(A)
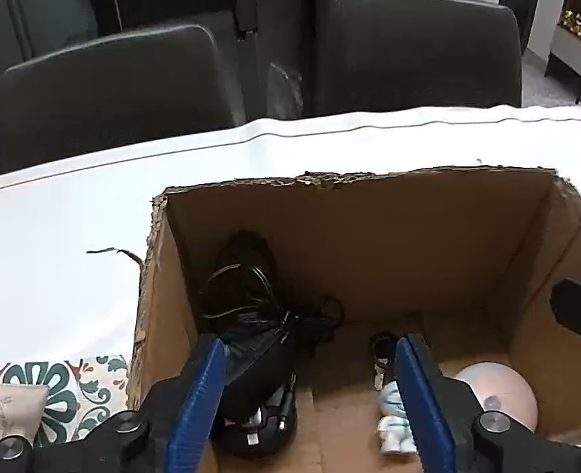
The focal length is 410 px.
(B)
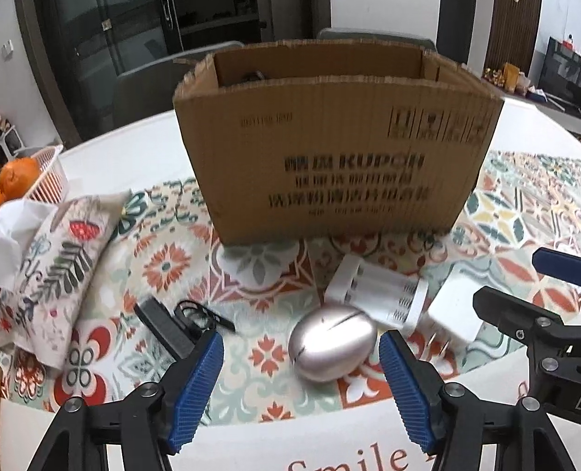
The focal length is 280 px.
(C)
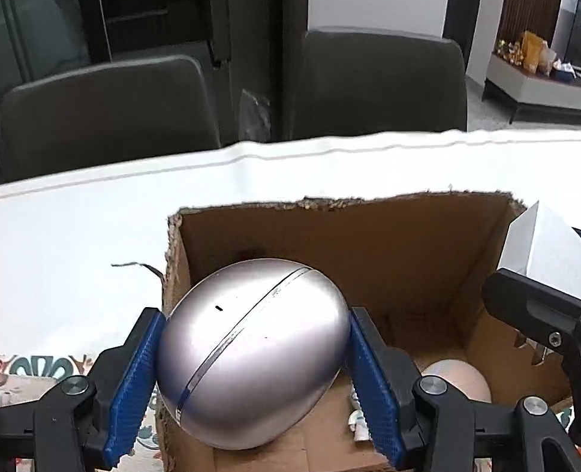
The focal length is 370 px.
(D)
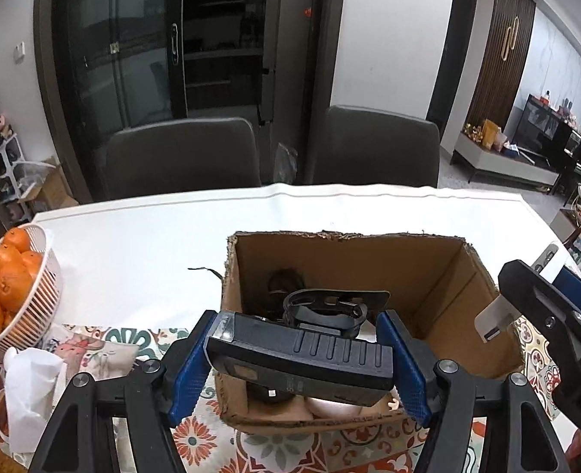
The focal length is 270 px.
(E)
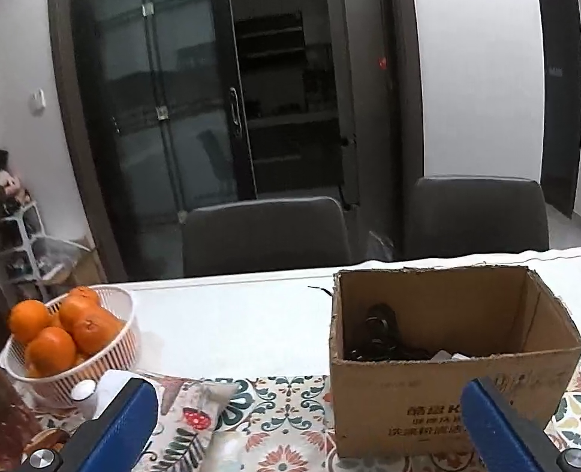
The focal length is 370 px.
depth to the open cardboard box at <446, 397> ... 0.272 m.
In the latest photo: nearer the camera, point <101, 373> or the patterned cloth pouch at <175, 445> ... The patterned cloth pouch at <175, 445>.
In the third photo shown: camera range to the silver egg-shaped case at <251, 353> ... 0.090 m.
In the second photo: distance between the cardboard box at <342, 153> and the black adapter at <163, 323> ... 0.176 m.
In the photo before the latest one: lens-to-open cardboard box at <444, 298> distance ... 0.258 m.
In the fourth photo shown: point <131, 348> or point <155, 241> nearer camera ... Point <131, 348>.
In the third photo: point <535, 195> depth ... 0.474 m.
